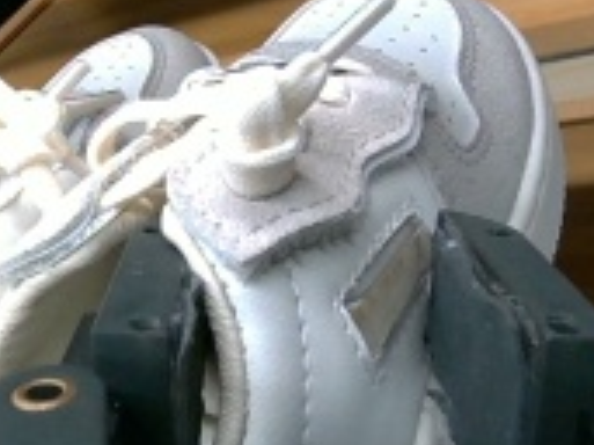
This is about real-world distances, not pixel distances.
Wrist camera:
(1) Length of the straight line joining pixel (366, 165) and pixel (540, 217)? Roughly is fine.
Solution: 4 centimeters
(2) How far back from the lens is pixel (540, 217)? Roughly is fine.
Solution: 13 centimeters
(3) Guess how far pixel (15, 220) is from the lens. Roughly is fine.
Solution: 11 centimeters
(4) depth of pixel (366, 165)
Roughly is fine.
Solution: 10 centimeters
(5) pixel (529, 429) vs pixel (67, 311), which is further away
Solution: Pixel (67, 311)
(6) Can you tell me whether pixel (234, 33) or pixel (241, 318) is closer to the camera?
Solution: Pixel (241, 318)
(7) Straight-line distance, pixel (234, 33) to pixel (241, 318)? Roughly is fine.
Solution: 21 centimeters
